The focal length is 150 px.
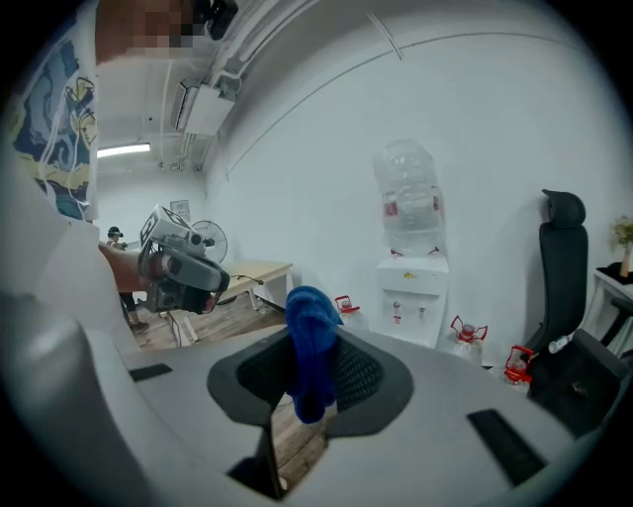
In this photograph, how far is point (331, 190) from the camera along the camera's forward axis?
1.03 m

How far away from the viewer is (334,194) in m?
1.03

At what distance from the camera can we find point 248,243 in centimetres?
199.2

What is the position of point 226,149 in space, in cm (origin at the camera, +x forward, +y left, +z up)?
(205.0, 158.1, 178.3)

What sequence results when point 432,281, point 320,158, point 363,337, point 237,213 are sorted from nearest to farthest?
1. point 363,337
2. point 432,281
3. point 320,158
4. point 237,213

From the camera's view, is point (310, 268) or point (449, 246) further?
point (310, 268)

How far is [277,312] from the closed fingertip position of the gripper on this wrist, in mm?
2068

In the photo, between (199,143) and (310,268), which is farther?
(199,143)

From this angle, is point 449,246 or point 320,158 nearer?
point 449,246

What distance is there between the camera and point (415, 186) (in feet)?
1.69

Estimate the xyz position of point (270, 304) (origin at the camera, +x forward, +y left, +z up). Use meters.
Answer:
(2.107, 0.697, -0.785)

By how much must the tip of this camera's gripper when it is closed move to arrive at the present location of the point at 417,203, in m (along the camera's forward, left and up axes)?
(0.419, -0.416, 0.250)

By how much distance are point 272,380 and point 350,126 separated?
122.1 centimetres

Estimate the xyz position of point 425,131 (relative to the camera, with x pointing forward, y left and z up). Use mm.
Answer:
(576, -595, 662)

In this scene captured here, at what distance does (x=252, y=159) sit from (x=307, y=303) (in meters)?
2.04

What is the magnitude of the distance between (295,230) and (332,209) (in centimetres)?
44.7

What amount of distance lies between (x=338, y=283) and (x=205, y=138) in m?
3.60

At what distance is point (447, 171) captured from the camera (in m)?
0.57

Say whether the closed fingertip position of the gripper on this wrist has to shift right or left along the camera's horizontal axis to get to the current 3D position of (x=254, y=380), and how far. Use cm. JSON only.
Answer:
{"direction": "left", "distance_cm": 2.3}

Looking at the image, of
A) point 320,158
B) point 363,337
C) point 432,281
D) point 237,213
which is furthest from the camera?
point 237,213

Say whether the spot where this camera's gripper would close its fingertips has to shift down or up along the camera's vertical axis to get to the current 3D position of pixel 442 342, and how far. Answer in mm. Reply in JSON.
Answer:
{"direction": "down", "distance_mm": 451}

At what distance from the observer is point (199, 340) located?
4.547ft

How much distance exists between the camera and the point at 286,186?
1.31m

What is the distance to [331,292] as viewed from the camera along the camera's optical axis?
123.5 cm

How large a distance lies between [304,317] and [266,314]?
2.13 m

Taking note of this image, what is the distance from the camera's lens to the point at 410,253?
617 millimetres

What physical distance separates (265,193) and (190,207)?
290.8cm
